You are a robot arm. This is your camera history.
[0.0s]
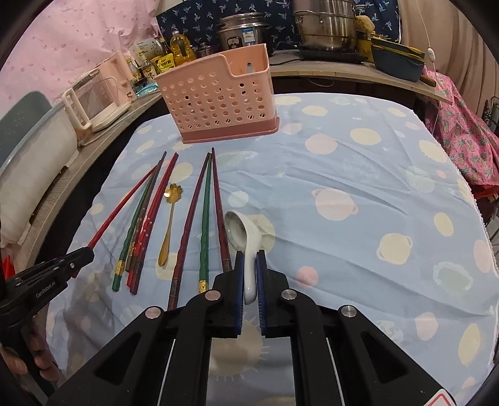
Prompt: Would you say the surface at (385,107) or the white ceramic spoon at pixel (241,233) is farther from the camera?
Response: The surface at (385,107)

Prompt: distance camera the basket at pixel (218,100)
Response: Roughly 26cm

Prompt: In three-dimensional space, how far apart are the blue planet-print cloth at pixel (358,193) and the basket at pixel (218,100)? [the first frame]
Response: Roughly 24cm

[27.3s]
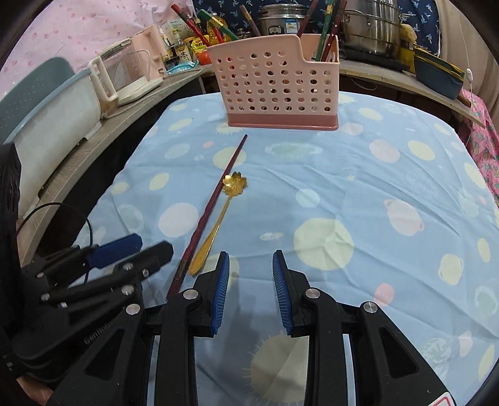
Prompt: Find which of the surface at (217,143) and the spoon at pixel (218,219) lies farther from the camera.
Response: The surface at (217,143)

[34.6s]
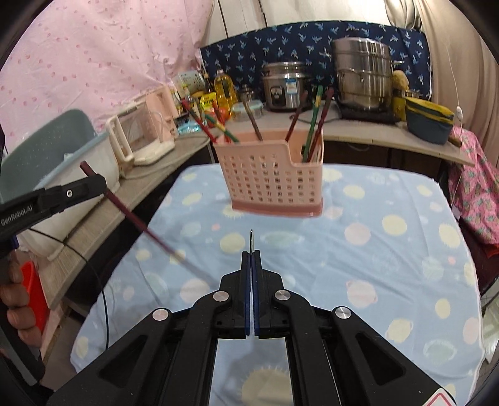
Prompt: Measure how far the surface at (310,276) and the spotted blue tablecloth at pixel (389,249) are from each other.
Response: Roughly 14cm

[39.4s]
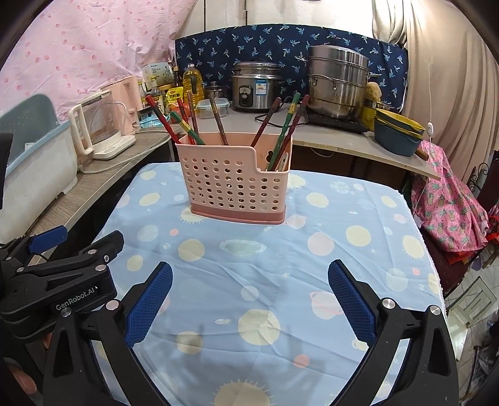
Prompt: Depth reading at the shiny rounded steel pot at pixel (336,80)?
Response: Roughly 57cm

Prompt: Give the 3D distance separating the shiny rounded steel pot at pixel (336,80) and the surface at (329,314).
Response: Roughly 76cm

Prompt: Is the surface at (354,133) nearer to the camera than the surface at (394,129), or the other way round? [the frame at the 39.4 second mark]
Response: The surface at (394,129)

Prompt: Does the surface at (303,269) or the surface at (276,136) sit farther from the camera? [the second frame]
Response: The surface at (276,136)

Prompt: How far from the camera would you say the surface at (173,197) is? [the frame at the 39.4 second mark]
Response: Roughly 42cm

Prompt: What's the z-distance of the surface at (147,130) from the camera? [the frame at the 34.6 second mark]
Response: Roughly 63cm

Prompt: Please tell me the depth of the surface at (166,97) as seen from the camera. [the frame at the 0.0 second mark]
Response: Roughly 27cm

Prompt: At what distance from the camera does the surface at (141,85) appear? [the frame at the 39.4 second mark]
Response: Roughly 76cm

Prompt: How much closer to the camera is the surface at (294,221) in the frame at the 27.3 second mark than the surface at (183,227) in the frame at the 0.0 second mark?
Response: 4cm

